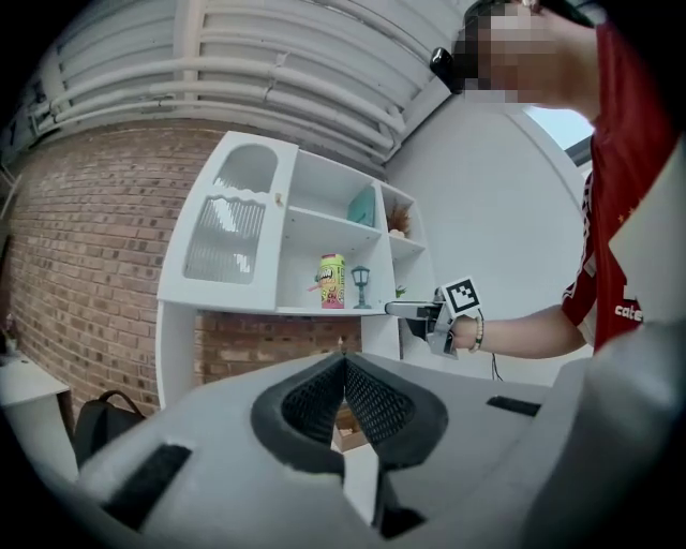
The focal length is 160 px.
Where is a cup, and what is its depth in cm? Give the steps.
Location: (330, 282)
Edge pixels: (331, 254), (331, 308)
Size in pixels = 308 − 254 = 54 px
Actual size ≈ 16.7 cm
Depth = focal length × actual size ÷ size in pixels = 160 × 16.7 ÷ 54 = 49.5 cm
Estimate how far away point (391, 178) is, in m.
1.359
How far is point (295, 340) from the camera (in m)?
0.677
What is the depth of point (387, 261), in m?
0.620
